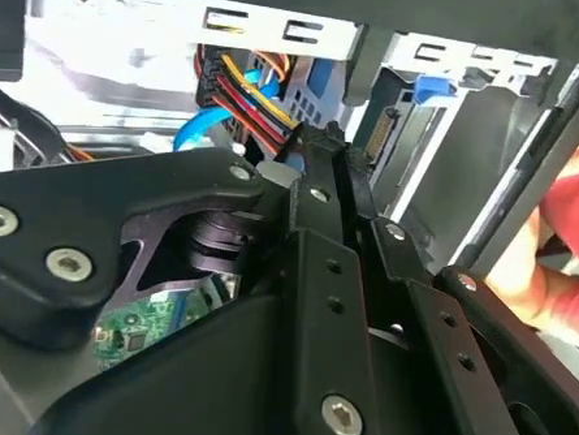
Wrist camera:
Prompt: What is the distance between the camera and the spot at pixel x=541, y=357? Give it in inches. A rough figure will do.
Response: 4 inches

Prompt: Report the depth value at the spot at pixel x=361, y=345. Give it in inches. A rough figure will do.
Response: 3 inches

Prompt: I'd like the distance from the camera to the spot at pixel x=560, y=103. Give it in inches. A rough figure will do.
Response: 8 inches

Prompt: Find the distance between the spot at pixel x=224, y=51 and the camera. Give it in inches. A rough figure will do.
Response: 6 inches

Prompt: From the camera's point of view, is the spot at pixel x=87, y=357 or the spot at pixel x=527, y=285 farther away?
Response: the spot at pixel x=527, y=285

